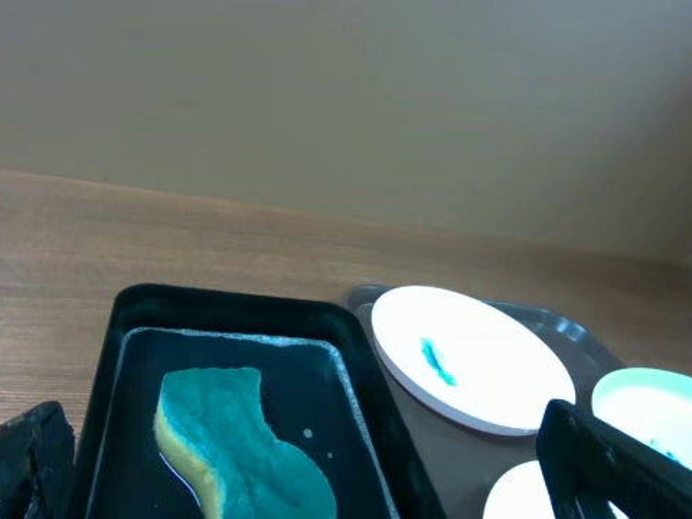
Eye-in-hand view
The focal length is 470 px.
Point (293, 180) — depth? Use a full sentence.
The range from the camera to point (293, 180) is 0.627 metres.
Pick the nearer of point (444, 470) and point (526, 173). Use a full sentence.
When point (444, 470) and point (526, 173) are compared by distance to the camera, the closer is point (444, 470).
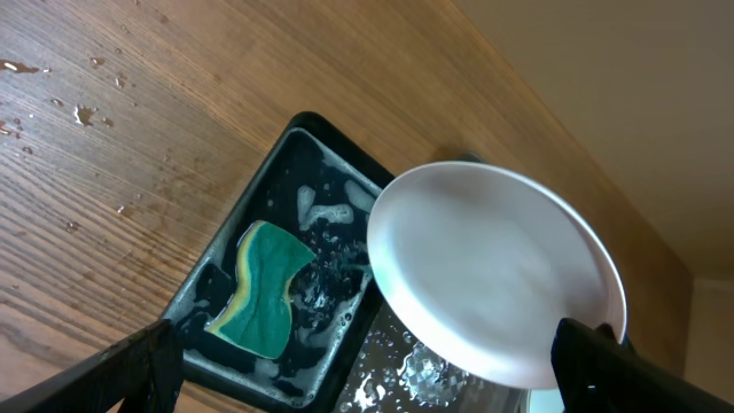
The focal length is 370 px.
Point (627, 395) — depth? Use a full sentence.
The range from the camera to point (627, 395) is 0.067 metres.
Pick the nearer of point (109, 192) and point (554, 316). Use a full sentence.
When point (109, 192) and point (554, 316) are compared by distance to the camera, the closer is point (554, 316).
